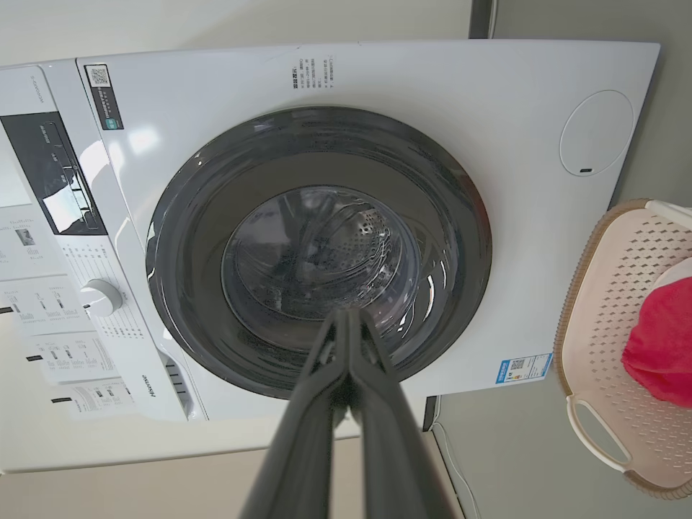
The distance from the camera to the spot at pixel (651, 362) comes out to 433 mm.
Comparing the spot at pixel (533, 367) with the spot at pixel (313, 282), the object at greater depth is the spot at pixel (533, 367).
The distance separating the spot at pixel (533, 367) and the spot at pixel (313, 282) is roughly 472 mm.
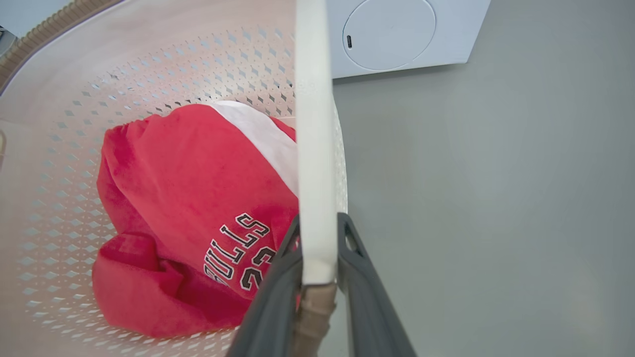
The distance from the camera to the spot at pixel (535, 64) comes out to 207 mm.
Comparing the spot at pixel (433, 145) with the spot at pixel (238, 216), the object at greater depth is the spot at pixel (433, 145).
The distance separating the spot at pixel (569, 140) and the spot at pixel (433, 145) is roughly 103 mm.
